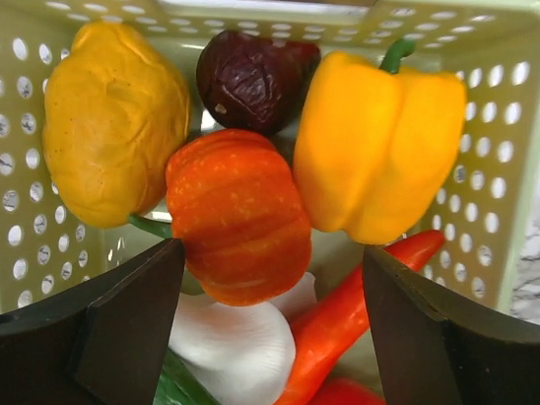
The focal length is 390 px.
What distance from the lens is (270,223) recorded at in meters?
0.14

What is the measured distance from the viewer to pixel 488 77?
0.526ft

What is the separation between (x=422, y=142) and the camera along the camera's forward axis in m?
0.14

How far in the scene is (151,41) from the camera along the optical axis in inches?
7.85

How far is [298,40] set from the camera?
0.600 feet

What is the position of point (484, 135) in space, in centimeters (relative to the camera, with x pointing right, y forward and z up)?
(9.2, 16.2, 2.9)

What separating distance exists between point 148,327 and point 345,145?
0.10 metres

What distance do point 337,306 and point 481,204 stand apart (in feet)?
0.28

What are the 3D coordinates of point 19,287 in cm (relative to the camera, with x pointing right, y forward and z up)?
(-10.7, 16.7, -3.6)

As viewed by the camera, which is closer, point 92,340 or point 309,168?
point 92,340

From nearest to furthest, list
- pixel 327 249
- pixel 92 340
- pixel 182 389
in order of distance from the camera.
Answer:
1. pixel 92 340
2. pixel 182 389
3. pixel 327 249

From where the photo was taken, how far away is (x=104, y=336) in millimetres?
78

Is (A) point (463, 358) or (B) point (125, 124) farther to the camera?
(B) point (125, 124)

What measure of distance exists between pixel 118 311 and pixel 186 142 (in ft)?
0.46

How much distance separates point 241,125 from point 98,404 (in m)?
0.13

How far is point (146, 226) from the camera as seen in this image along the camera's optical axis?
0.558ft

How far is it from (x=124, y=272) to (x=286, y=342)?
11.0 centimetres

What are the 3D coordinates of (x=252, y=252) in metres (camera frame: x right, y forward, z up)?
(-0.006, 0.140, -0.018)

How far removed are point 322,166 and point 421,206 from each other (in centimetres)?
4.5

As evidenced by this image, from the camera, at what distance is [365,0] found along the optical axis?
0.423ft

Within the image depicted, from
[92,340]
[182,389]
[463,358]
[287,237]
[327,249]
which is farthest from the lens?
[327,249]

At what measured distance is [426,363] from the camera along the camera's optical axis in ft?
0.23
